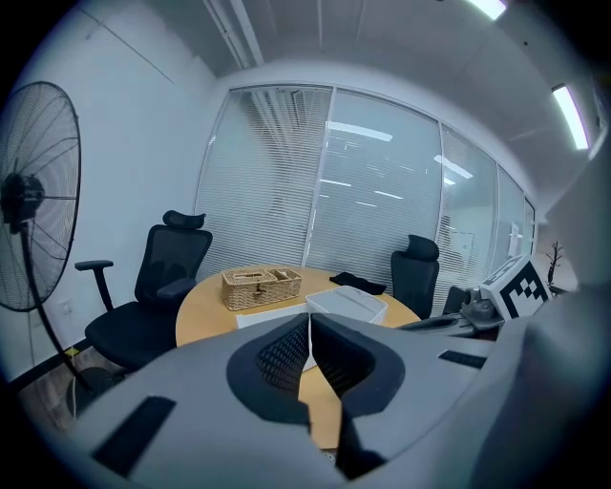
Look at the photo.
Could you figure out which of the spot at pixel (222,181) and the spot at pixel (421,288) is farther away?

The farther one is the spot at pixel (222,181).

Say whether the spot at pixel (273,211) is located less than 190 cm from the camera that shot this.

yes

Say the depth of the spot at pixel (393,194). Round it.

Approximately 97 cm.

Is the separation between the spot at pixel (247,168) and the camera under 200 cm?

yes

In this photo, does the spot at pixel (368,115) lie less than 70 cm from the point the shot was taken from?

no

